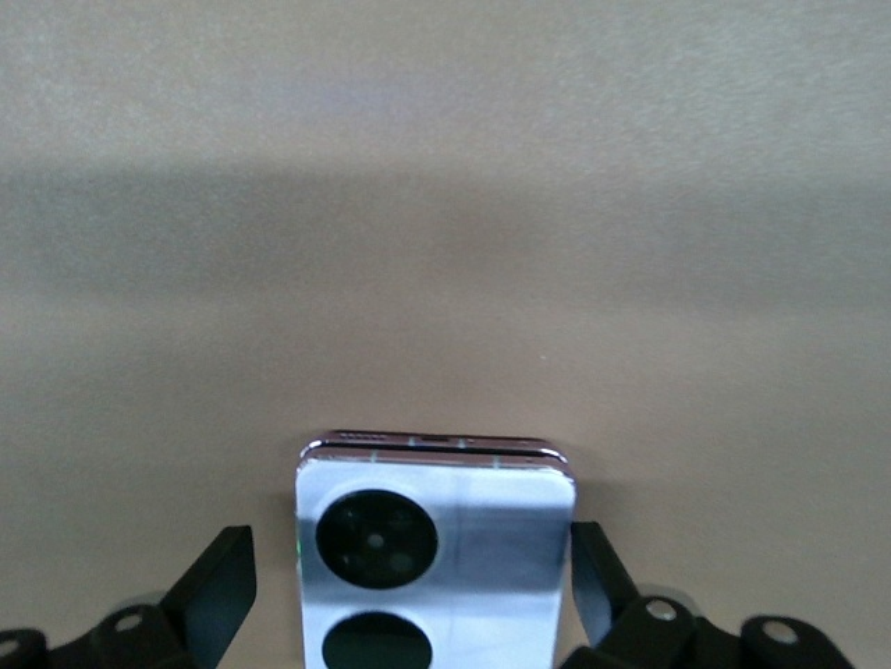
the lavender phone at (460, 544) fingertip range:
1.1 inches
